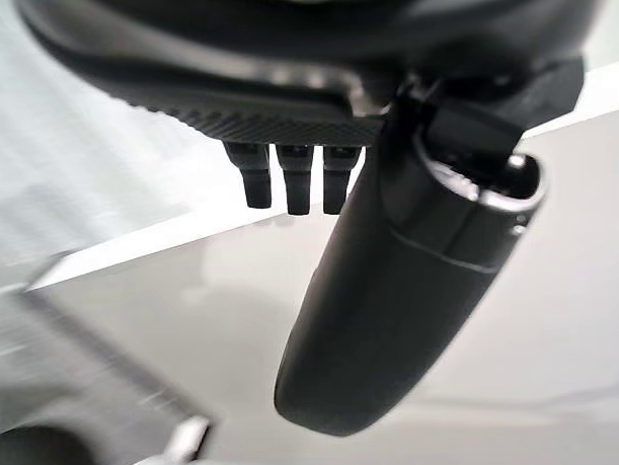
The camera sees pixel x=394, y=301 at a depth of 72 millimeters.
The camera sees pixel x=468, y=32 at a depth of 48 millimeters.
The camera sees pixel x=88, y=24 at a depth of 50 millimeters.
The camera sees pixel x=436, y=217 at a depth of 60 millimeters.
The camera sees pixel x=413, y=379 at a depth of 87 millimeters.
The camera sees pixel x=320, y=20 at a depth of 48 millimeters.
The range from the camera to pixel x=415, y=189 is 59 millimeters.
